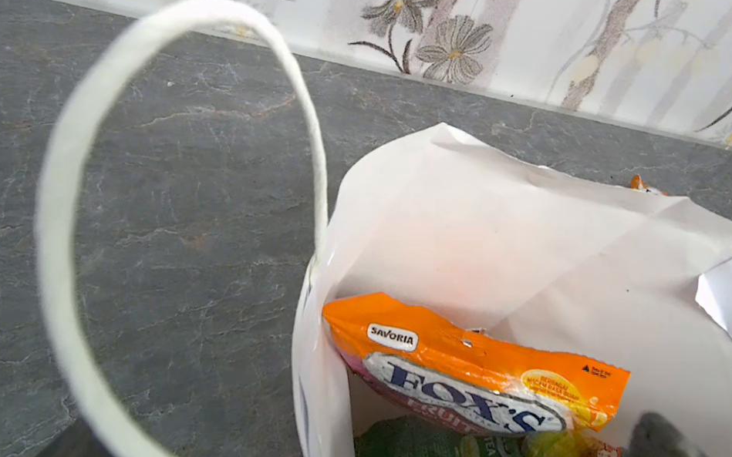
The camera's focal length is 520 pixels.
Of the spot at [696, 397] and the spot at [307, 317], which lies nearer to the camera? -> spot at [307, 317]
Of the spot at [3, 131] and the spot at [678, 5], which lies nearer to the camera? -> spot at [3, 131]
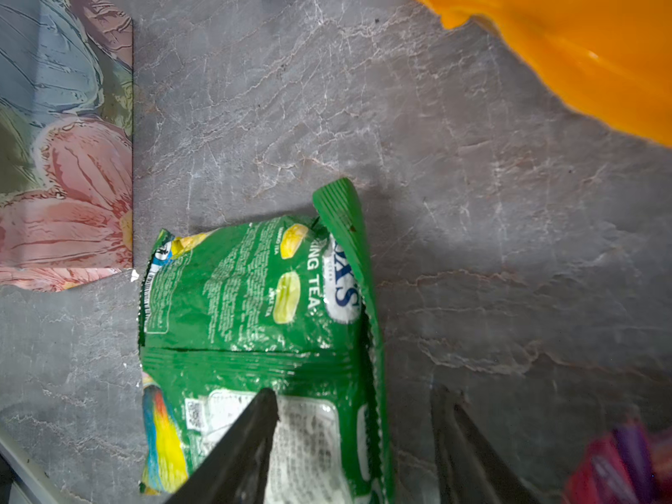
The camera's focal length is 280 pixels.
Of the spot at [597, 22] and the spot at [486, 218], which lies nearer to the camera? -> spot at [597, 22]
Of the spot at [40, 77] and the spot at [633, 481], which lies nearer to the camera? -> spot at [633, 481]
